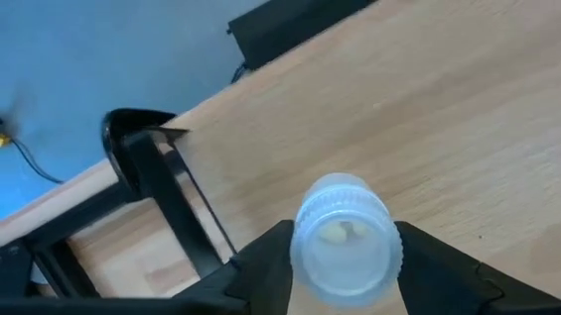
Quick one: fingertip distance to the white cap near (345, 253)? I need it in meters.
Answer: 0.017
